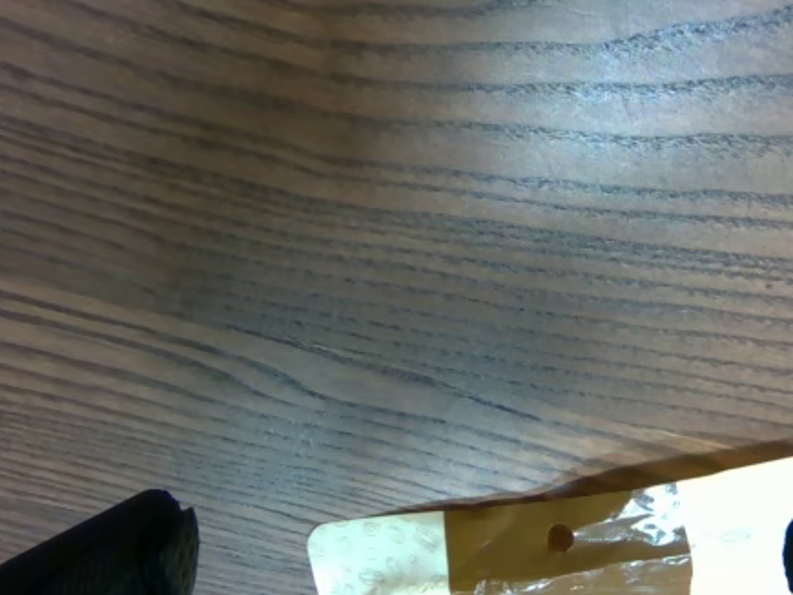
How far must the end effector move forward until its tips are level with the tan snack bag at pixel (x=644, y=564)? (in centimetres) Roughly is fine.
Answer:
5 centimetres.
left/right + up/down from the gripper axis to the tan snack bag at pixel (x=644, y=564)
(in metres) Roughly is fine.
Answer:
Right by 0.05 metres; down by 0.07 metres.
